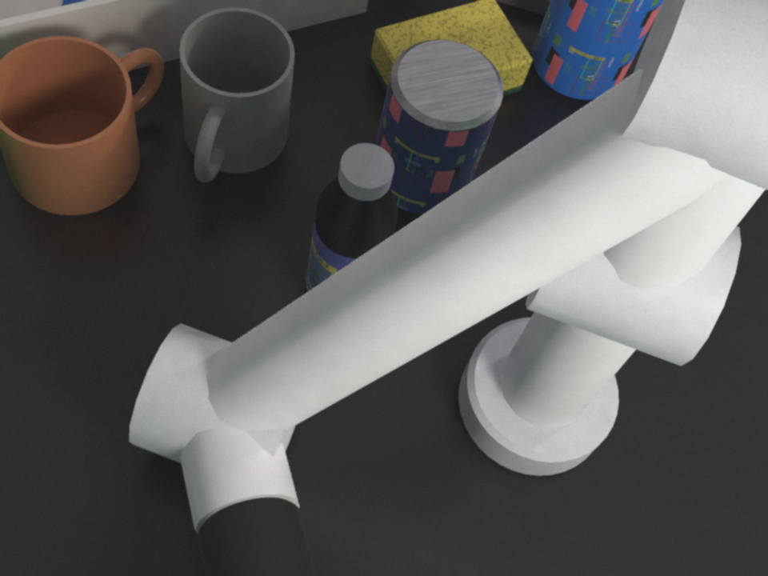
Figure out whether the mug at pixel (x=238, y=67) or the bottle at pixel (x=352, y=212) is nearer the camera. the bottle
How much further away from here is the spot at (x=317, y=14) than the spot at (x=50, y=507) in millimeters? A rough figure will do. about 190 millimeters
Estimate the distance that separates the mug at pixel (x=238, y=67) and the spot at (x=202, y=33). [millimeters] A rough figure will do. about 53 millimeters
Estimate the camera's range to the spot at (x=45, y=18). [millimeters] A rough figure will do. about 699 millimeters
